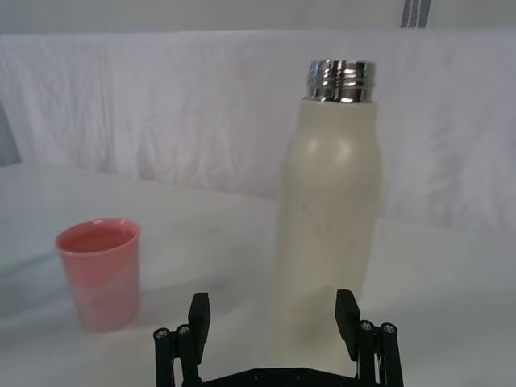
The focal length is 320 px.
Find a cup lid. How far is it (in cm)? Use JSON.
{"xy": [100, 272], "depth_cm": 25.5}
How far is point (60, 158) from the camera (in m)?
0.851
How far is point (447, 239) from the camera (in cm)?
48.0
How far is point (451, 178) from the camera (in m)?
0.549
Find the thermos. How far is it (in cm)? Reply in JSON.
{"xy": [330, 218], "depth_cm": 18.3}
